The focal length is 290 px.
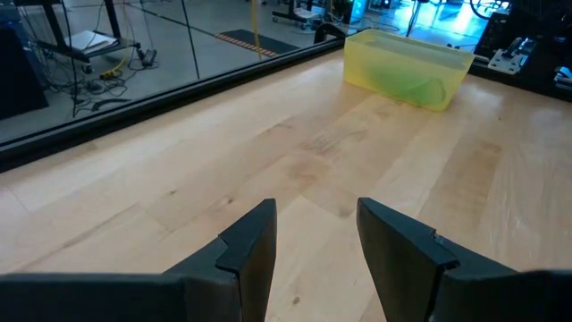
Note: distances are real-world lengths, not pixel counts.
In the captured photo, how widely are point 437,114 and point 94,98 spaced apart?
2.32 m

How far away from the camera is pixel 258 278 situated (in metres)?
0.08

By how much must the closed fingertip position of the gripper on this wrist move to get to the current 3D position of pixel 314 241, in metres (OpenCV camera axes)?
(0.010, 0.041, 0.115)

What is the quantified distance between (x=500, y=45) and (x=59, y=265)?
3.155 ft

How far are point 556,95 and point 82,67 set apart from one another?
2979mm

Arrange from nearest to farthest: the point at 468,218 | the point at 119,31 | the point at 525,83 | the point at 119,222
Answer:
the point at 119,222
the point at 468,218
the point at 525,83
the point at 119,31

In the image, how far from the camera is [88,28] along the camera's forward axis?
278.3 cm

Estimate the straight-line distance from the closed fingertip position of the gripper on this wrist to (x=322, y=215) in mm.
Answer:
140

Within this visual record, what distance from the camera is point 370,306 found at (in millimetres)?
187

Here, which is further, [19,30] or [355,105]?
[19,30]

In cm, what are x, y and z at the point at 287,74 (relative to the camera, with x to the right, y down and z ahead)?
(-0.2, -15.2, 49.2)

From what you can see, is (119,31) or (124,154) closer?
(124,154)

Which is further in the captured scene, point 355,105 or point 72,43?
point 72,43

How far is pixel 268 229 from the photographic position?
0.286ft

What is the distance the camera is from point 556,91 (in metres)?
0.52

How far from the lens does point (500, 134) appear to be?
394 millimetres

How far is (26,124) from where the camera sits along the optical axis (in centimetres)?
175.6

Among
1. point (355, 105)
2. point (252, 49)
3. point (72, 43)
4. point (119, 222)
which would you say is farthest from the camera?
point (252, 49)

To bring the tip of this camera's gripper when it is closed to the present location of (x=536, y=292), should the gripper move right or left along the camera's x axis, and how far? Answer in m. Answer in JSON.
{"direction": "right", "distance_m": 0.022}

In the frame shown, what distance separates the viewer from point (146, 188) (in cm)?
25.2

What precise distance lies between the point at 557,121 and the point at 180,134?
1.812 ft

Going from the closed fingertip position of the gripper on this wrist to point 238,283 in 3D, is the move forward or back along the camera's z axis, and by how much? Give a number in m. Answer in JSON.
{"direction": "back", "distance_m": 0.049}

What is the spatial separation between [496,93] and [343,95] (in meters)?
0.30

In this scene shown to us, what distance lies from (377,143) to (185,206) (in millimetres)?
227

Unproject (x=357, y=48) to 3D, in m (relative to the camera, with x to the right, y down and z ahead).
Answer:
(0.108, -0.178, 0.447)

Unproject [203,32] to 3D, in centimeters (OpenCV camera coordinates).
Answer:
(-102.7, -158.3, 347.6)

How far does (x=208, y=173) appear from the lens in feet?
0.91
